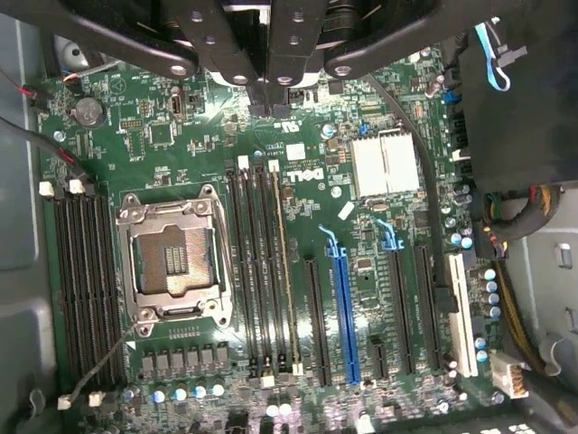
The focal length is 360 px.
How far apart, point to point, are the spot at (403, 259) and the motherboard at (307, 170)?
Approximately 9.7 cm.
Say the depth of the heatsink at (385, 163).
Approximately 25.7 cm.
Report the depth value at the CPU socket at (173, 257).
Approximately 25.7 cm.
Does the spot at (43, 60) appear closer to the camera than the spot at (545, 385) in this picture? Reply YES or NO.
NO.
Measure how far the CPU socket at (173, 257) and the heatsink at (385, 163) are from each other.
Approximately 16.8 cm.
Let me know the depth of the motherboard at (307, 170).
Approximately 26.4 cm.
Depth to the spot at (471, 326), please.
Approximately 24.9 cm.
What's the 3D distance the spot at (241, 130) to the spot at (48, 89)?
Approximately 14.6 cm.
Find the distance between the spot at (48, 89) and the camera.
Approximately 26.0 cm.
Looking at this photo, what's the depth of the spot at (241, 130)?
Approximately 26.4 cm.
